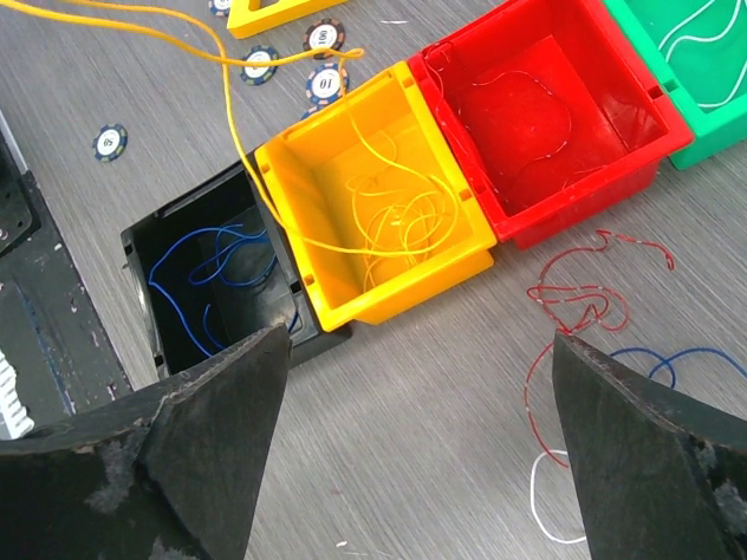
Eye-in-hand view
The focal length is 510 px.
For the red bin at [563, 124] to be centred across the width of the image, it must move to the left.
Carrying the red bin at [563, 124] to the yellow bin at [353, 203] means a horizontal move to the left in the frame.
